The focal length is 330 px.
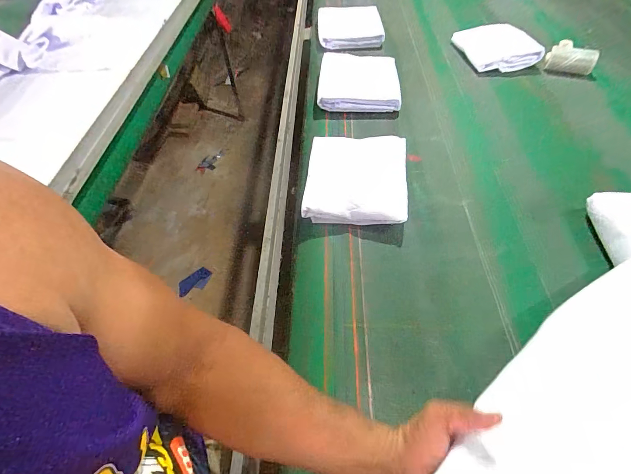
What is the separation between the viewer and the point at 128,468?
0.710ft

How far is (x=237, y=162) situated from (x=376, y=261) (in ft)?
5.57

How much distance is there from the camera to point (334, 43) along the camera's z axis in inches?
41.07

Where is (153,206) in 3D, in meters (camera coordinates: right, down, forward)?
(-0.899, -0.171, 1.846)

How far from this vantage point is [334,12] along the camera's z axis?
1156 mm

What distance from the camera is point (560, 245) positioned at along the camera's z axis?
0.60 meters

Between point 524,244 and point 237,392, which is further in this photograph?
point 524,244

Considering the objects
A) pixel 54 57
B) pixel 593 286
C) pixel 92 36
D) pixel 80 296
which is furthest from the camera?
pixel 92 36

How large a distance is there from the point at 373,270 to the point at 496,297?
199mm

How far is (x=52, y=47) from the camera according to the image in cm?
111.7

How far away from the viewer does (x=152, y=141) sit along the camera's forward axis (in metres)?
2.26

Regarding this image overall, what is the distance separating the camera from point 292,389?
0.35m

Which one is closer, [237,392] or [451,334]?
[237,392]

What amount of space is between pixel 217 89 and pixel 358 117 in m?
1.97

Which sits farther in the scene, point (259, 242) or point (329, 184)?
point (259, 242)

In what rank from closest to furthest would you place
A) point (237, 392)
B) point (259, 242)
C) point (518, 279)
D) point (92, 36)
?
point (237, 392) < point (518, 279) < point (92, 36) < point (259, 242)

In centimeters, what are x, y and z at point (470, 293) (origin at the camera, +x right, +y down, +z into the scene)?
(25.4, 9.2, 54.6)

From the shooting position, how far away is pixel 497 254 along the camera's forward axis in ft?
1.97

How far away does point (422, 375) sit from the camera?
48.3cm

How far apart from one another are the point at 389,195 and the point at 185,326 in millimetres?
448

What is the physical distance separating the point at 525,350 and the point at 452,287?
0.15 metres

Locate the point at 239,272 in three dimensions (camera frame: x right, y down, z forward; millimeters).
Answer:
(-393, 182, 1729)

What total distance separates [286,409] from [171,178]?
78.09 inches
